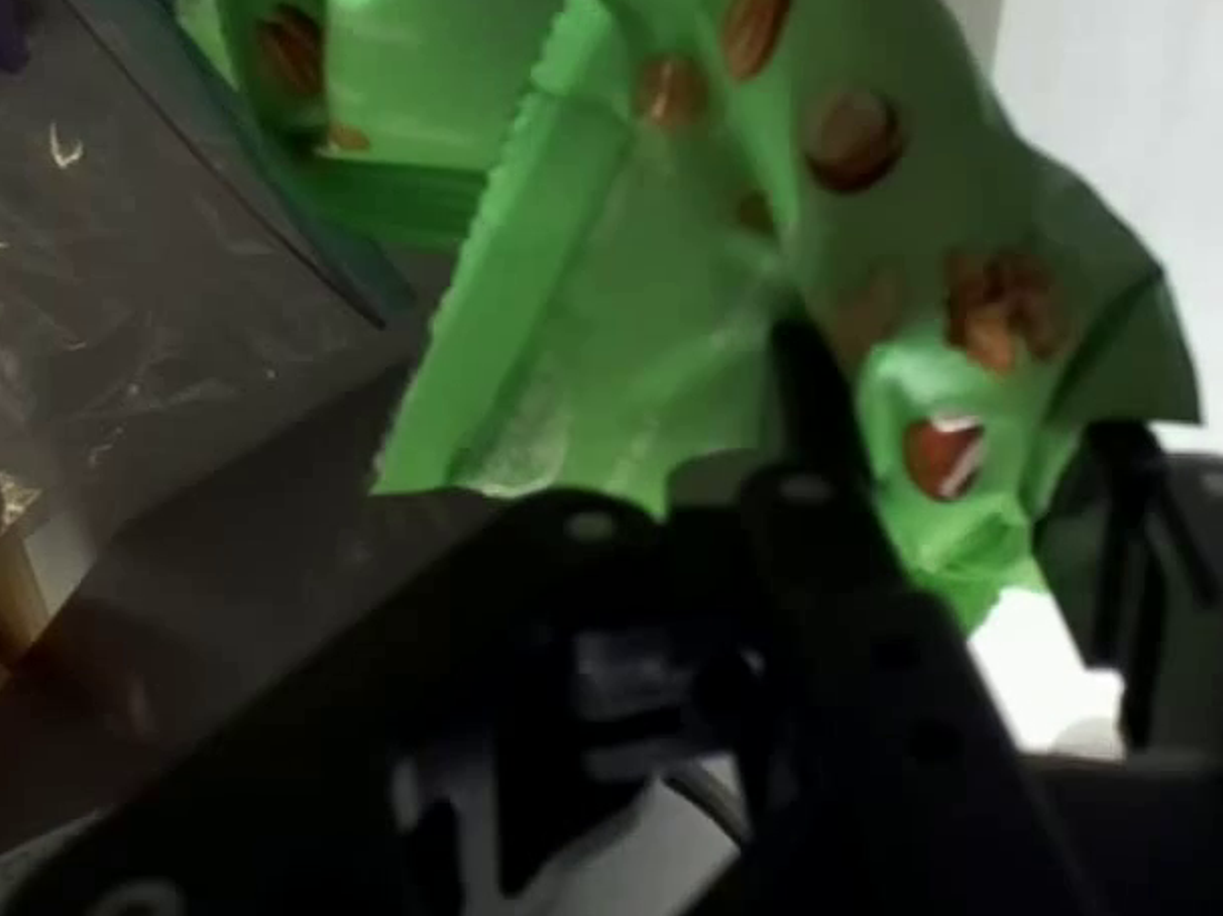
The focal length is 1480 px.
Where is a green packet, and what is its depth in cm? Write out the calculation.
Position in the image: (765, 162)
Opposite edges: (522, 108), (1192, 373)
Span in pixels = √((1192 − 522)² + (373 − 108)²) = 721 px
Real span ≈ 7.7 cm
Distance = focal length × real span ÷ span in pixels = 1480 × 7.7 ÷ 721 = 15.8 cm
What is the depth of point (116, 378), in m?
0.390
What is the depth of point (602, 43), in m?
0.165
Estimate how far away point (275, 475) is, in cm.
40.1
